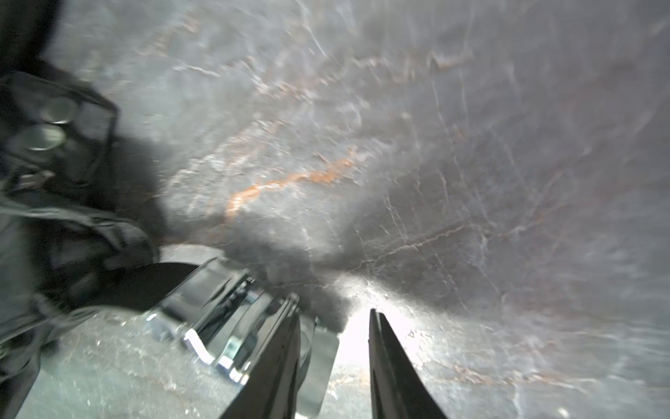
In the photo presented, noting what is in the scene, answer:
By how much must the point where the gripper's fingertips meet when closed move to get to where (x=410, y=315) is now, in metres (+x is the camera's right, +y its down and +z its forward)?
(0.038, -0.001, 0.018)

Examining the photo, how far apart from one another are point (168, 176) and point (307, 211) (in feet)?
0.325

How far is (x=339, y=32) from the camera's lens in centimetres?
10.8

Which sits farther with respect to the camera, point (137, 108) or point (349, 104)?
point (137, 108)

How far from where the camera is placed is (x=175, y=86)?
0.464 ft

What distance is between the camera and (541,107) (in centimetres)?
8.9

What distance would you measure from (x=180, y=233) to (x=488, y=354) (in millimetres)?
181

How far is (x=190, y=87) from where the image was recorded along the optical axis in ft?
0.453

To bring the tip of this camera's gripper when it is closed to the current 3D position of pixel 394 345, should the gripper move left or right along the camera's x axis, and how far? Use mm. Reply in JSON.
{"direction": "right", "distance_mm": 21}

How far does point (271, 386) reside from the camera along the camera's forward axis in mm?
69

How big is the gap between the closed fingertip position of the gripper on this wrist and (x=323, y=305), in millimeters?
33

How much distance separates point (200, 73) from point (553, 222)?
18.5cm

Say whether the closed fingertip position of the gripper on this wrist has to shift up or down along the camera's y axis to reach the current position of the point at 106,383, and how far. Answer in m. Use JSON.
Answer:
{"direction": "down", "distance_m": 0.094}

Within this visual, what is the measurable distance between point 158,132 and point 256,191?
0.079 m

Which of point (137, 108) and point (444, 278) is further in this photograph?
point (137, 108)

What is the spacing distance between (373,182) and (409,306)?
0.191ft

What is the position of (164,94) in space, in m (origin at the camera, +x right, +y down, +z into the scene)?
(-0.102, -0.064, 0.145)

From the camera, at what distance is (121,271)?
15.6cm

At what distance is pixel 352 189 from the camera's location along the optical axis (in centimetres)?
11.5

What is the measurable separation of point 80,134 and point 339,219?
17.9 cm

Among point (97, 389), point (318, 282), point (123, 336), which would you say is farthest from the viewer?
point (97, 389)

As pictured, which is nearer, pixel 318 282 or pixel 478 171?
pixel 478 171

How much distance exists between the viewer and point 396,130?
0.106m

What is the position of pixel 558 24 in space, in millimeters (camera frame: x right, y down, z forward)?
(83, -61, 85)

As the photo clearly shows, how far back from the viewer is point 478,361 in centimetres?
10.6

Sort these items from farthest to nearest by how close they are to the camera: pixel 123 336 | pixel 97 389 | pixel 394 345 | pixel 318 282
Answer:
1. pixel 97 389
2. pixel 123 336
3. pixel 318 282
4. pixel 394 345

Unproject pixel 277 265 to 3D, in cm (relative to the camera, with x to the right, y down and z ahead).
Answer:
(-3.0, 3.2, 13.4)
